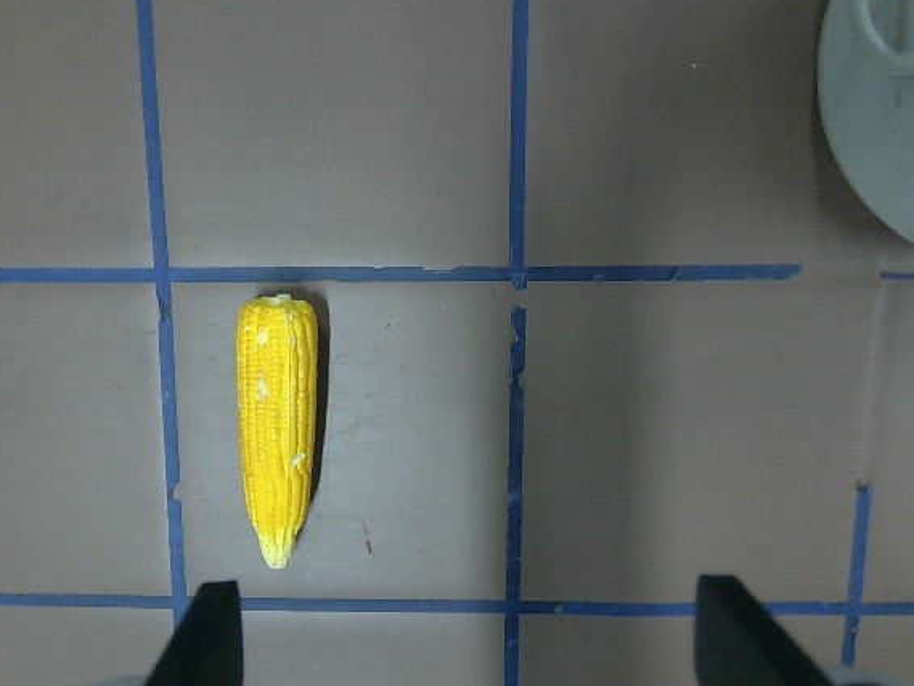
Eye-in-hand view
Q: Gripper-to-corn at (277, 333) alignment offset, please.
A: 9.5 cm left and 2.0 cm up in the end effector's frame.
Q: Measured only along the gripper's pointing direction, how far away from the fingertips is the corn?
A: Close to 30.9 cm.
